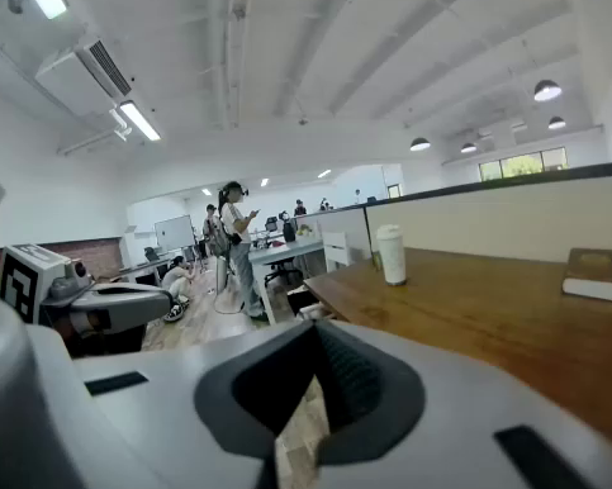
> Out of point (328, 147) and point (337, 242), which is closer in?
Closer: point (337, 242)
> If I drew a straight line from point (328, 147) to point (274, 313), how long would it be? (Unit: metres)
It's about 3.97 metres.
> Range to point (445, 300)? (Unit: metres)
Somewhere near 0.42 metres.
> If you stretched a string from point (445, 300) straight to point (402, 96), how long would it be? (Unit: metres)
Estimated: 5.22 metres.
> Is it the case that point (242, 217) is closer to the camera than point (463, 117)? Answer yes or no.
Yes
